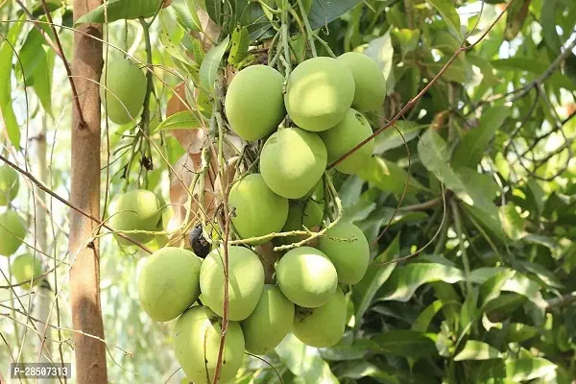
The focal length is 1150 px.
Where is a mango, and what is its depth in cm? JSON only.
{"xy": [255, 102], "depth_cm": 123.1}
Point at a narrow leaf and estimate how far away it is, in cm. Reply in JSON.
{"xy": [479, 137], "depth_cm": 190.7}
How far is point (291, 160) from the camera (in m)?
1.205
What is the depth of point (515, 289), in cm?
176.6
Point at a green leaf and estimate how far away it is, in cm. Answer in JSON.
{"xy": [374, 278], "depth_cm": 179.1}
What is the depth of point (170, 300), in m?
1.207
